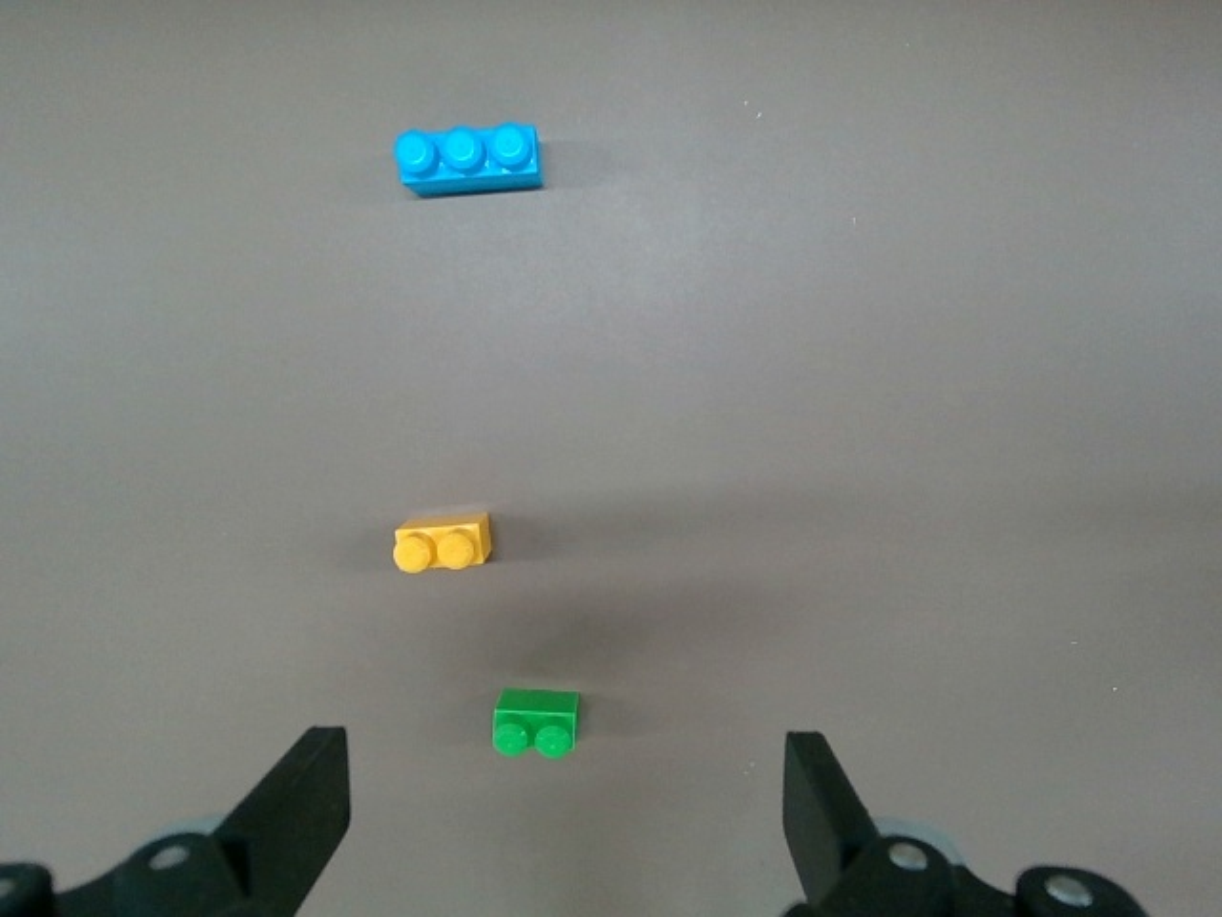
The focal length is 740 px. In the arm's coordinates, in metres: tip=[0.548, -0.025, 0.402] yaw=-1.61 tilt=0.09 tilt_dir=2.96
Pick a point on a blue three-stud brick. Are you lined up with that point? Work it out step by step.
Blue three-stud brick: at (466, 153)
Going straight down, the gripper lands at: (610, 452)
Offset right in the image ≈ -0.092 m
Offset up in the image ≈ 0.211 m
Image right, in the arm's axes = (cos(yaw), sin(yaw)) = (cos(-1.61), sin(-1.61)) = (-0.039, -0.999)
Image up, in the arm's axes = (-sin(yaw), cos(yaw)) = (0.999, -0.039)
Move = offset right · image right + offset up · image up = -0.092 · (-0.039, -0.999) + 0.211 · (0.999, -0.039) = (0.214, 0.084) m
Goal = tip + move = (0.548, -0.025) + (0.214, 0.084) = (0.762, 0.059) m
Length of the move = √(0.214² + 0.084²) = 0.230 m
Lined up (within 0.02 m)? 0.230 ≥ 0.02, so no
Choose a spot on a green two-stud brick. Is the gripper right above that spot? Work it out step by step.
Green two-stud brick: at (535, 723)
Going straight down, the gripper lands at: (610, 452)
Offset right in the image ≈ -0.060 m
Offset up in the image ≈ -0.203 m
Image right, in the arm's axes = (cos(yaw), sin(yaw)) = (cos(-1.61), sin(-1.61)) = (-0.039, -0.999)
Image up, in the arm's axes = (-sin(yaw), cos(yaw)) = (0.999, -0.039)
Move = offset right · image right + offset up · image up = -0.060 · (-0.039, -0.999) + (-0.203) · (0.999, -0.039) = (-0.200, 0.068) m
Goal = tip + move = (0.548, -0.025) + (-0.200, 0.068) = (0.348, 0.043) m
Length of the move = √((-0.200)² + 0.068²) = 0.211 m
Lined up (within 0.02 m)? 0.211 ≥ 0.02, so no
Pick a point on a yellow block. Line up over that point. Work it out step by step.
Yellow block: at (445, 543)
Going straight down, the gripper lands at: (610, 452)
Offset right in the image ≈ -0.119 m
Offset up in the image ≈ -0.058 m
Image right, in the arm's axes = (cos(yaw), sin(yaw)) = (cos(-1.61), sin(-1.61)) = (-0.039, -0.999)
Image up, in the arm's axes = (-sin(yaw), cos(yaw)) = (0.999, -0.039)
Move = offset right · image right + offset up · image up = -0.119 · (-0.039, -0.999) + (-0.058) · (0.999, -0.039) = (-0.053, 0.121) m
Goal = tip + move = (0.548, -0.025) + (-0.053, 0.121) = (0.495, 0.096) m
Length of the move = √((-0.053)² + 0.121²) = 0.132 m
Lined up to begin with (within 0.02 m)? 0.132 ≥ 0.02, so no
